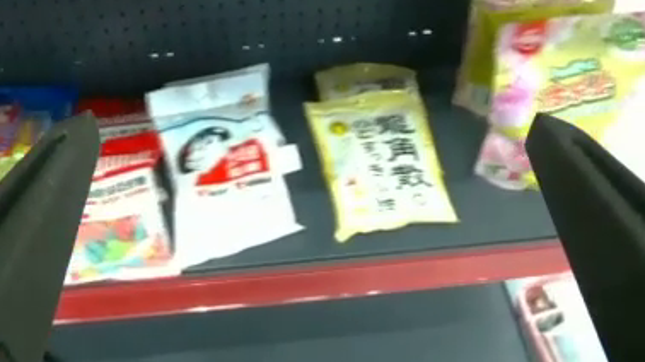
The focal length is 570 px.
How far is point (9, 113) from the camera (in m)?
0.698
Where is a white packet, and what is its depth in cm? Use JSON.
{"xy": [219, 168], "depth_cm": 62.9}
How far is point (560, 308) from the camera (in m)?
0.987
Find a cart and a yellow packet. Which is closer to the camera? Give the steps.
Cart: at (563, 352), depth ~ 95.8 cm
Yellow packet: at (383, 159), depth ~ 65.1 cm
Comparison: 65.1 < 95.8
Closer: yellow packet
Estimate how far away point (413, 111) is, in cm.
70.1
